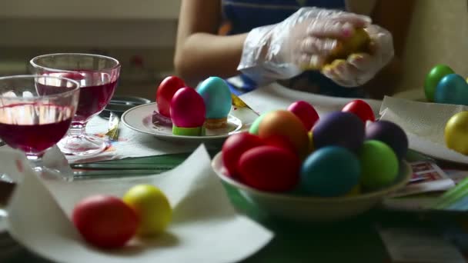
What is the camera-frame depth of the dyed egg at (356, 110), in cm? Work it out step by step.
Edges: (345, 104), (374, 120)
True size across the view ≈ 3.6 cm
Size in the image = √((374 − 345)² + (120 − 104)²) = 33 px
Focal length ≈ 1000 px
Distance from the camera = focal length × true size ÷ size in the image = 1000 × 3.6 ÷ 33 = 109.1 cm
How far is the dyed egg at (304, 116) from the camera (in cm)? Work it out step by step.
Edges: (292, 103), (313, 126)
True size across the view ≈ 3.3 cm
Size in the image = √((313 − 292)² + (126 − 103)²) = 31 px
Distance from the camera = focal length × true size ÷ size in the image = 1000 × 3.3 ÷ 31 = 106.5 cm
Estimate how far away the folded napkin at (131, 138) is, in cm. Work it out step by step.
Edges: (65, 156), (198, 144)
True size across the view ≈ 15.6 cm
Size in the image = √((198 − 65)² + (156 − 144)²) = 134 px
Distance from the camera = focal length × true size ÷ size in the image = 1000 × 15.6 ÷ 134 = 116.4 cm
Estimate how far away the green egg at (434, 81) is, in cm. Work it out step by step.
Edges: (449, 66), (425, 98)
True size across the view ≈ 5.4 cm
Size in the image = √((449 − 425)² + (98 − 66)²) = 40 px
Distance from the camera = focal length × true size ÷ size in the image = 1000 × 5.4 ÷ 40 = 135.0 cm
